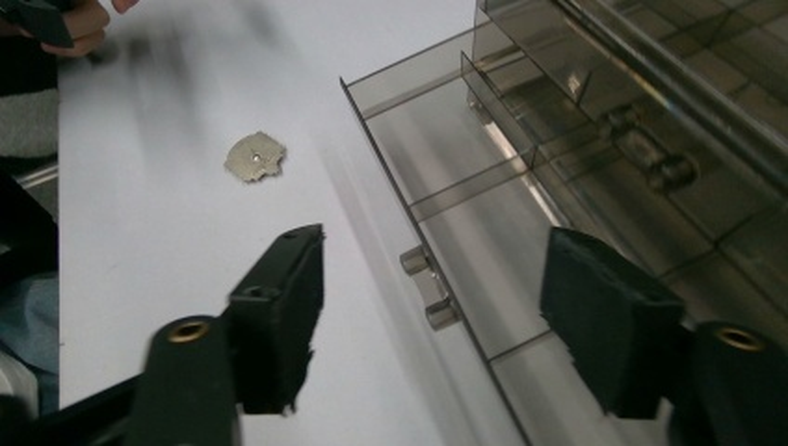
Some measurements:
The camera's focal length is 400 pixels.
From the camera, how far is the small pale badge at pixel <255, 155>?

It's roughly 26.1 cm from the lens.

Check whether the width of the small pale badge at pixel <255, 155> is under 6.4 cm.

yes

